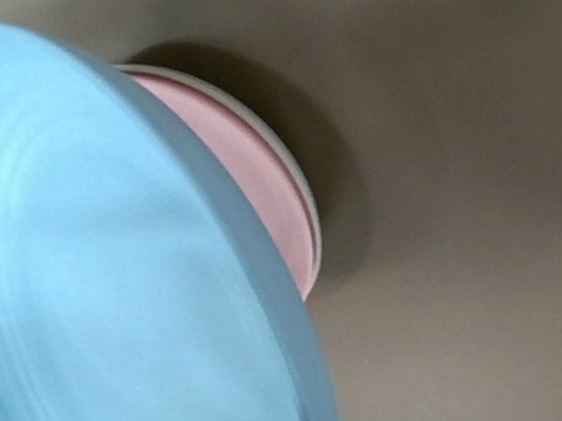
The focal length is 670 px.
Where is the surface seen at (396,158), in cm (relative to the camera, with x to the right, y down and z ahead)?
(6.7, -3.0, 37.6)

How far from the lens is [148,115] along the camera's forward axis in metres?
0.15

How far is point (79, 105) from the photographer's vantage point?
194mm

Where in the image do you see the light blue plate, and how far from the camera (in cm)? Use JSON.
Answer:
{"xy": [86, 320], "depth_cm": 24.0}

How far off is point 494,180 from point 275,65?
0.14 meters

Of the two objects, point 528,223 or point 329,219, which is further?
point 329,219

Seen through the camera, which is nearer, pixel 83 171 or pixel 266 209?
pixel 83 171

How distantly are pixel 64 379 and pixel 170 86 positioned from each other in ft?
0.59

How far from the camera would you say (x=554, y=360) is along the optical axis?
0.41m

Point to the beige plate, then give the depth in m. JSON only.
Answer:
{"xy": [309, 218], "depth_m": 0.387}

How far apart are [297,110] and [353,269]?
0.12 m

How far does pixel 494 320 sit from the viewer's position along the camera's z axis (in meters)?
0.41

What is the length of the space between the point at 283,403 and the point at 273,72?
22.9 cm

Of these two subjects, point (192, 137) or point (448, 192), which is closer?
point (192, 137)

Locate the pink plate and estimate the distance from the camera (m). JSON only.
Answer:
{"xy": [232, 149], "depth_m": 0.376}

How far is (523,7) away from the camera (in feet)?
0.96

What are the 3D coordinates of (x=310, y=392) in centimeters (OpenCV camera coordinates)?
(0.6, 3.8, 13.8)

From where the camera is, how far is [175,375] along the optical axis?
0.23 meters

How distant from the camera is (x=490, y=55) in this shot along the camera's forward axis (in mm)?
315

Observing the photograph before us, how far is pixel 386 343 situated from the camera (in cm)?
46.9
